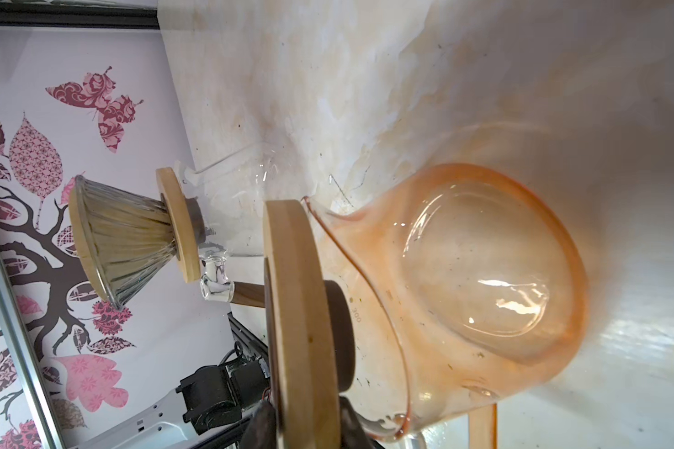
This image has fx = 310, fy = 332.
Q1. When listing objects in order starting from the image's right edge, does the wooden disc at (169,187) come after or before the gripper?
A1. after

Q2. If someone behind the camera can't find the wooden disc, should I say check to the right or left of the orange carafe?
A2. left

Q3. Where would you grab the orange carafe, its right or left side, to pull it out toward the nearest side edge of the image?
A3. right

